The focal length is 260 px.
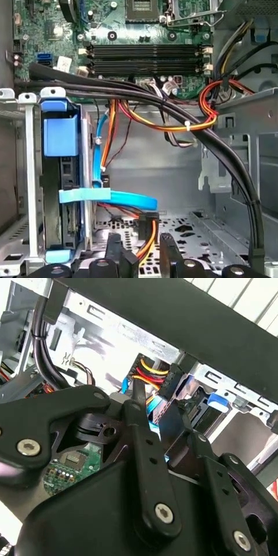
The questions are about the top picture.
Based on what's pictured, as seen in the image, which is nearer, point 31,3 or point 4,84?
point 4,84

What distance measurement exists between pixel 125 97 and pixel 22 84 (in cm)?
11.1

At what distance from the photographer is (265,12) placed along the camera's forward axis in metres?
0.307

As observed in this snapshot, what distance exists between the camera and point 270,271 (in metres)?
0.184

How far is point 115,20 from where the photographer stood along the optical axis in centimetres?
32.5

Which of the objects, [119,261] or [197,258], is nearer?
[119,261]

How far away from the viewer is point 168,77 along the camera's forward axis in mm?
323

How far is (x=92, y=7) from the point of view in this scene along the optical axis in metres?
0.323

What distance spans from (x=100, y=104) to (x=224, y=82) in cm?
14.9

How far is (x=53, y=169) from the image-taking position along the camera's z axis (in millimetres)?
184

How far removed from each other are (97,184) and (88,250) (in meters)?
0.066

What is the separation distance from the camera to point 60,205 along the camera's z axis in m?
0.186

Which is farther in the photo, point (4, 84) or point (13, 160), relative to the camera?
point (13, 160)

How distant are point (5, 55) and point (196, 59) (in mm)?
227

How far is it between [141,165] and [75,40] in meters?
0.176

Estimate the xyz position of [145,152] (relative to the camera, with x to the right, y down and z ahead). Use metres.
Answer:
(0.008, 0.017, 0.346)

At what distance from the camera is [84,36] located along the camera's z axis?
1.051 feet

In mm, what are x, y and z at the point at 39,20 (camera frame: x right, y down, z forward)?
(-121, -144, 315)

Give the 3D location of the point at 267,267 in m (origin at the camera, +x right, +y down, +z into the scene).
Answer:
(0.089, 0.089, 0.186)

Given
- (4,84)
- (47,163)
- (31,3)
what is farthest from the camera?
(31,3)

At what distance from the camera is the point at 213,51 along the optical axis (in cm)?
34.5

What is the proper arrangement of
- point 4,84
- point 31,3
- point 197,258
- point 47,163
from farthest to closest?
1. point 31,3
2. point 4,84
3. point 197,258
4. point 47,163

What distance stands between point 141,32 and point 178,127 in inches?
5.95
